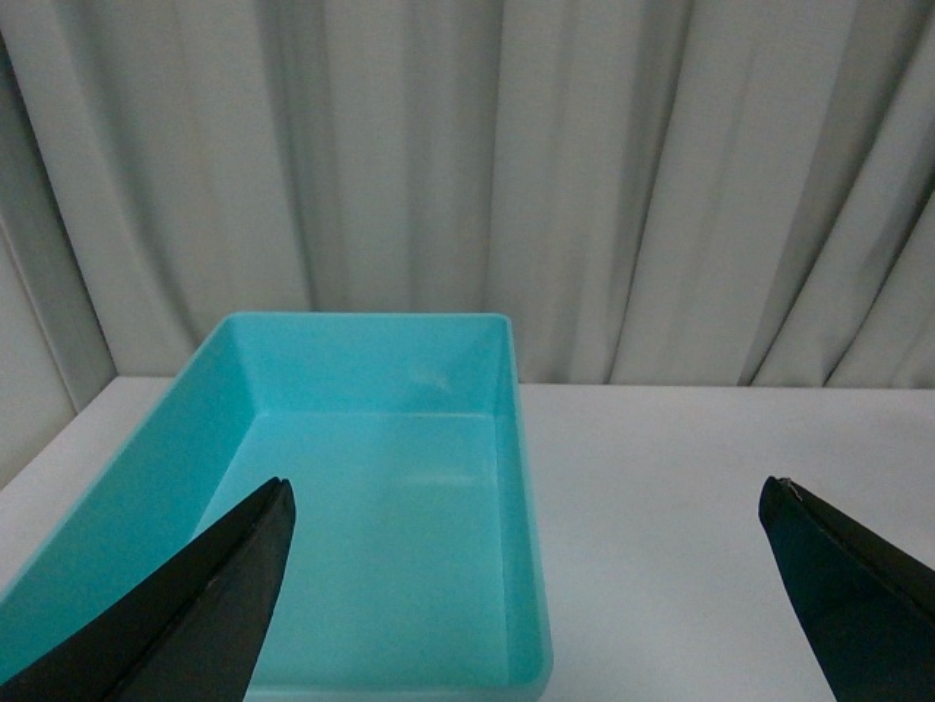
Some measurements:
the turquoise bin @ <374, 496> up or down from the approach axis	down
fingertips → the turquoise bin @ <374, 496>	14.3 inches
